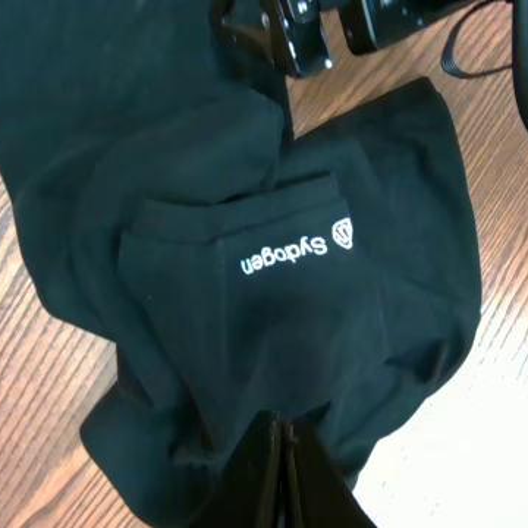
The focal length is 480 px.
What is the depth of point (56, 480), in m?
0.299
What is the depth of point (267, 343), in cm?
28.7
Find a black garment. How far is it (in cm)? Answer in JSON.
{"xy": [163, 178], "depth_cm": 28.2}
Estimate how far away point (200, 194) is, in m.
0.286
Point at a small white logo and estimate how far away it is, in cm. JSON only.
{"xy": [343, 233], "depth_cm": 30.2}
